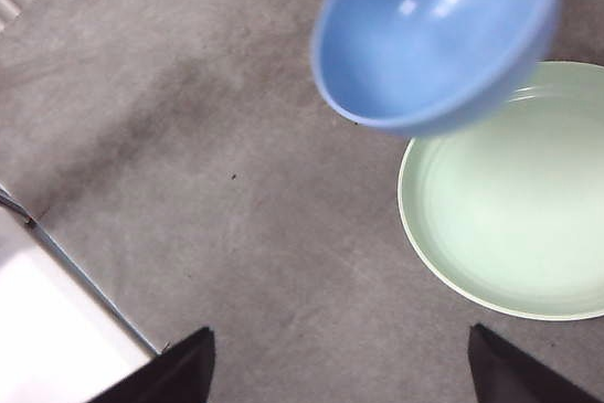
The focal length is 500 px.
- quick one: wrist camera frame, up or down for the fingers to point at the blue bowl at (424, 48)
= up
